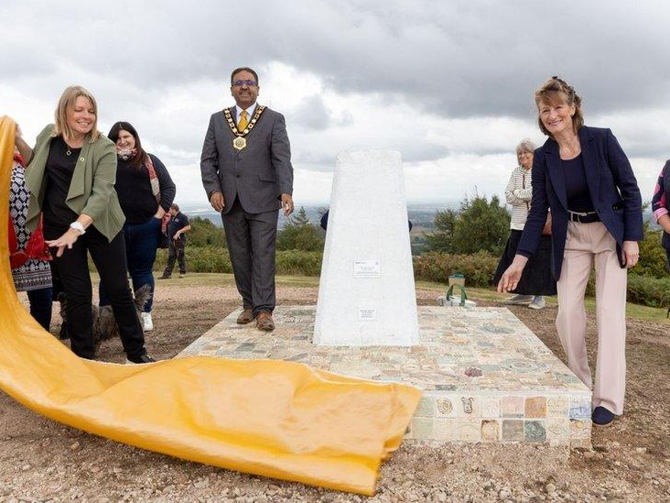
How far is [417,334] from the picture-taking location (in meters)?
4.69

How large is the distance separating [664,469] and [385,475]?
5.29 feet

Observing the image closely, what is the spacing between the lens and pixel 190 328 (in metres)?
7.01

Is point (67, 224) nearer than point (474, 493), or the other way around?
point (474, 493)

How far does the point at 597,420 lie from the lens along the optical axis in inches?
150

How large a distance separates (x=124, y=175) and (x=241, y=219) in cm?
127

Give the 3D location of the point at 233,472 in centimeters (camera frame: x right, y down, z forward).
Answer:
(-54, 119, 322)

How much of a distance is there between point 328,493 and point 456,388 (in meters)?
1.03

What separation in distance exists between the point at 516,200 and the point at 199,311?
445 cm

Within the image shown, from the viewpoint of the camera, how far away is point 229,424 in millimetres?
3254

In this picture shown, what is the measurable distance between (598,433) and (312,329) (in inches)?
99.4

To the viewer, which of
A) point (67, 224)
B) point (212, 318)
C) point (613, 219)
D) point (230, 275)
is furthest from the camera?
point (230, 275)

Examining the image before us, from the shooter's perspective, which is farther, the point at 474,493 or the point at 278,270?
the point at 278,270

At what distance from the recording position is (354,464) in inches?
122

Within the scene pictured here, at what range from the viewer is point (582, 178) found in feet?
12.5

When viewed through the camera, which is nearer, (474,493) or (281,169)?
(474,493)

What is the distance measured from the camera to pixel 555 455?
337 centimetres

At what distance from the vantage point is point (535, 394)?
3449 millimetres

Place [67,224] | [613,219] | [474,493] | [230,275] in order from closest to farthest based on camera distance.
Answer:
[474,493]
[613,219]
[67,224]
[230,275]

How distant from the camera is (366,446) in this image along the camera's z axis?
3.18m

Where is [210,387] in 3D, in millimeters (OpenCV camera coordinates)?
(-735, 801, 3540)

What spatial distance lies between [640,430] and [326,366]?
7.09 feet

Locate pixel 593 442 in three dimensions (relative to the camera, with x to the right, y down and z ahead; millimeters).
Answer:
(1616, 1197, 3579)
